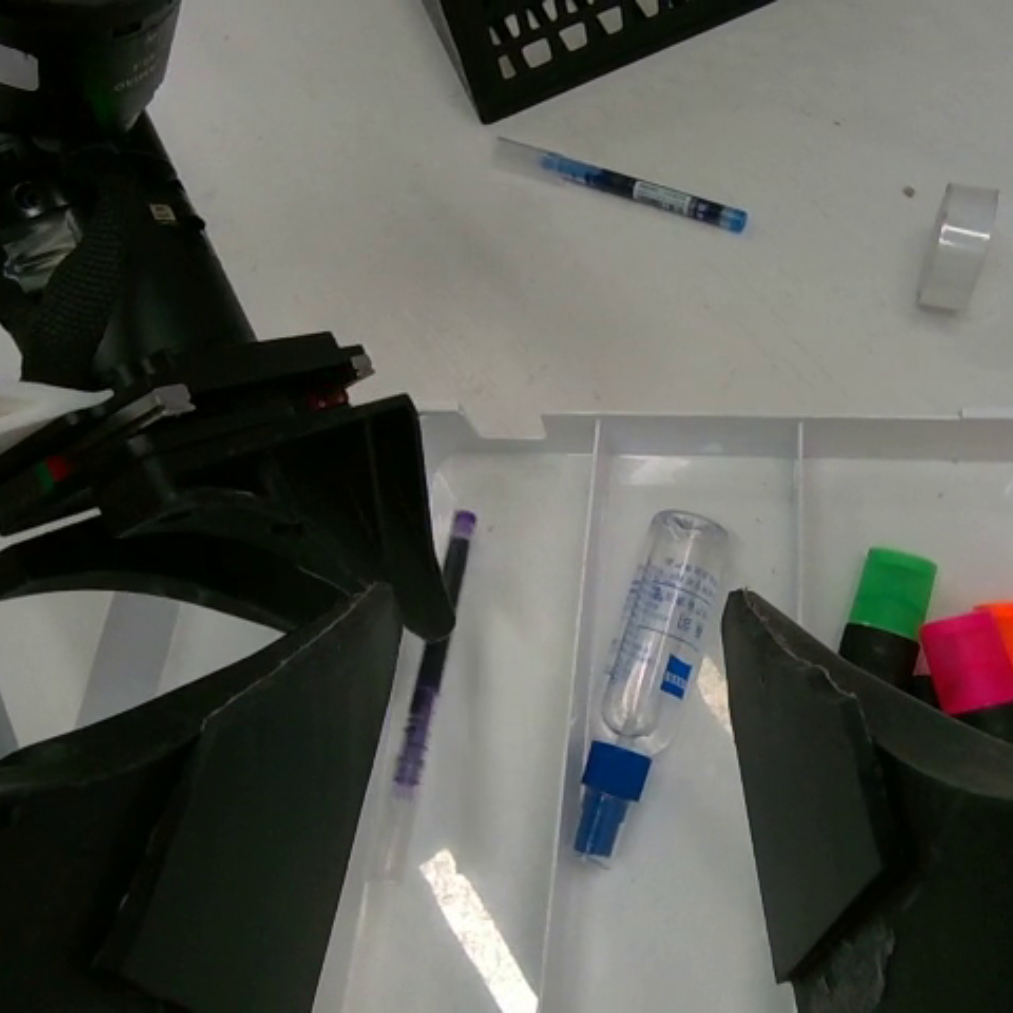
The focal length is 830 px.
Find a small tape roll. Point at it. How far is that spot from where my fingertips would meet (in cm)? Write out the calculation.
Where the fingertips would meet: at (558, 611), depth ≈ 14.9 cm
Small tape roll: at (965, 220), depth ≈ 33.1 cm
Ahead = object depth - fingertip depth = 33.1 - 14.9 = 18.2 cm
Right of the fingertips ≈ 15.6 cm
Down from the fingertips ≈ -13.7 cm
Distance = sqrt(ahead^2 + right^2 + down^2) = sqrt(18.2^2 + 15.6^2 + (-13.7)^2) = 27.6 cm
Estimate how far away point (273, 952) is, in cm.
9.6
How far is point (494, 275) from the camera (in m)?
0.413
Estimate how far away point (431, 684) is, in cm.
33.1
